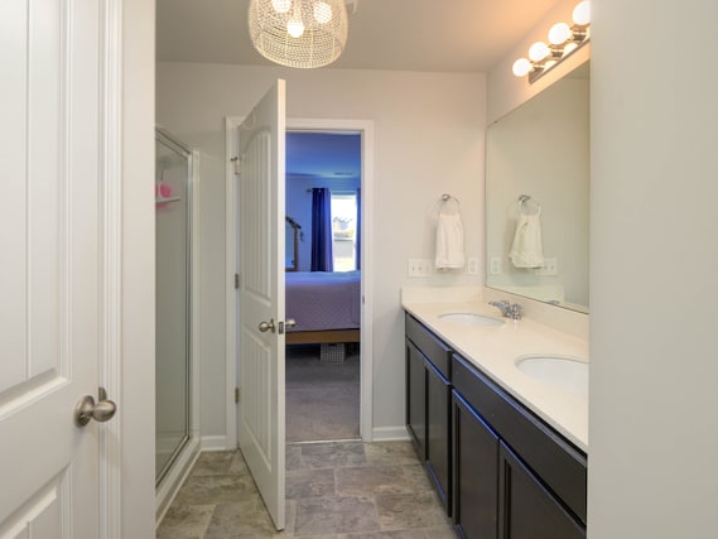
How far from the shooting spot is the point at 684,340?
419 millimetres

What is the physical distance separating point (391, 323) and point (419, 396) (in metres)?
0.53

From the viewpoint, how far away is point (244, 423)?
2.24m

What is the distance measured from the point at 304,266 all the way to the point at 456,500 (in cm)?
577

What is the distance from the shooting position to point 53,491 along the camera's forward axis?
756mm

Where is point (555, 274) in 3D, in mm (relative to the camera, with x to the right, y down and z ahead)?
(913, 24, 1821)

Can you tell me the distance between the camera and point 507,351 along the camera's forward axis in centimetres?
139

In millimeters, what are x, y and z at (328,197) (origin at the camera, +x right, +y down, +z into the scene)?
(-547, -1289, 6960)

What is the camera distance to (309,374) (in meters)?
3.72

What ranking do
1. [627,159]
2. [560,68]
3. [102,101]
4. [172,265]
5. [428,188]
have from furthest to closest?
[428,188]
[172,265]
[560,68]
[102,101]
[627,159]

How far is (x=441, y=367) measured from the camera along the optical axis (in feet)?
5.55

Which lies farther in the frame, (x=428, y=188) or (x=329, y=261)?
(x=329, y=261)

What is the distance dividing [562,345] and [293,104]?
1.96 meters

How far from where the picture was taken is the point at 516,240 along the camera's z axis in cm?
216

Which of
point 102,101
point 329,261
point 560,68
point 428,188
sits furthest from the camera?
point 329,261

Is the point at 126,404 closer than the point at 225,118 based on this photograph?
Yes

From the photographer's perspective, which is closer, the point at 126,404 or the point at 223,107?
the point at 126,404

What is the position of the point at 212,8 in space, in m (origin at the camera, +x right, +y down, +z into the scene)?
(-0.68, -1.21, 1.79)

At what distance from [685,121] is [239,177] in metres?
2.20

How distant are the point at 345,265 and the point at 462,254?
4.84 meters

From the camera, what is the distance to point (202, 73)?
7.58ft

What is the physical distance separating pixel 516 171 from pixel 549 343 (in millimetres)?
1051

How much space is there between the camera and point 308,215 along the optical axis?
7.03m
